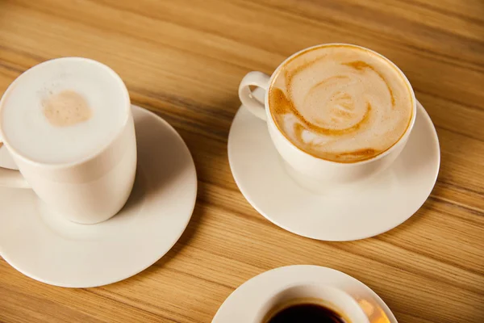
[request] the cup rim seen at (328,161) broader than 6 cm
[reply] yep
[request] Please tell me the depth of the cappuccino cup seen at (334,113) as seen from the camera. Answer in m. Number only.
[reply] 0.599
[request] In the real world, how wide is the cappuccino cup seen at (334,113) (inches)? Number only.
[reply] 4.0
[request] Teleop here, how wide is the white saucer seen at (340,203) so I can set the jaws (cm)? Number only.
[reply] 14.0
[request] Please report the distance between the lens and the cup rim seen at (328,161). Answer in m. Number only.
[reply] 0.567
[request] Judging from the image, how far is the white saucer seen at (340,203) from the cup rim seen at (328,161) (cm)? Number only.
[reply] 5.5
